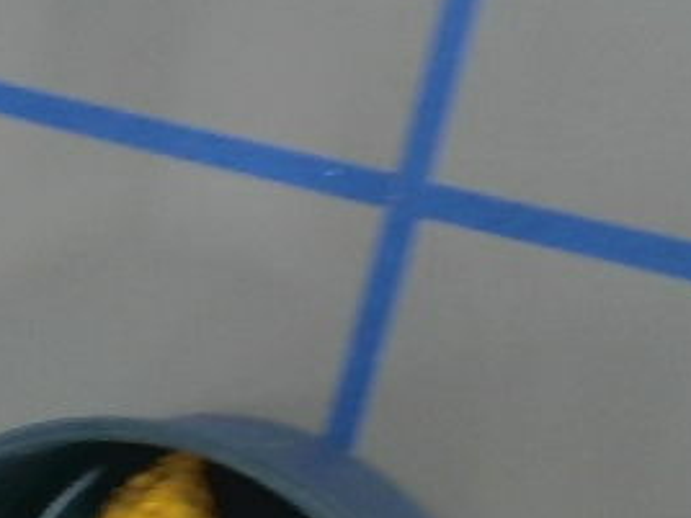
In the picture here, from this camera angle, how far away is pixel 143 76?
35.4cm

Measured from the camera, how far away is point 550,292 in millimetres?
326

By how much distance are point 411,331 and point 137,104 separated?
106mm

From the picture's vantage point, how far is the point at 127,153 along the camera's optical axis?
0.355 meters

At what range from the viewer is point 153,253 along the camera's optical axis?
0.351m

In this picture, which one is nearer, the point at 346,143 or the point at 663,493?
the point at 663,493

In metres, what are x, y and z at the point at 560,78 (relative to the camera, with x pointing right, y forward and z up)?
(0.057, 0.328, 0.048)

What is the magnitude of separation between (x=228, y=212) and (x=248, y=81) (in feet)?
0.126

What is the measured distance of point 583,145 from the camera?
0.326 m

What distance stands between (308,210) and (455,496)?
9.0 cm

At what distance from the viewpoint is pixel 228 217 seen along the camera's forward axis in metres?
0.347

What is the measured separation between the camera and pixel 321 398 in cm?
33.8

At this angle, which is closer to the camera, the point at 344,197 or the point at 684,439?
the point at 684,439

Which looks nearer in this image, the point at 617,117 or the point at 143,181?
the point at 617,117

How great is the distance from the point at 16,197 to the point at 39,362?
0.170 feet

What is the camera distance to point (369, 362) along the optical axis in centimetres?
33.6

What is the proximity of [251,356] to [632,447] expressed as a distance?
0.107 meters

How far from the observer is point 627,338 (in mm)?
321

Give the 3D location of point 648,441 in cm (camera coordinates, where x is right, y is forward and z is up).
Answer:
(7.9, 31.9, -4.8)

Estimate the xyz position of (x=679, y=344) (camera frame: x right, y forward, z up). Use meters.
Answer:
(0.086, 0.318, -0.022)

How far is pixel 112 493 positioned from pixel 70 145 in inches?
4.18
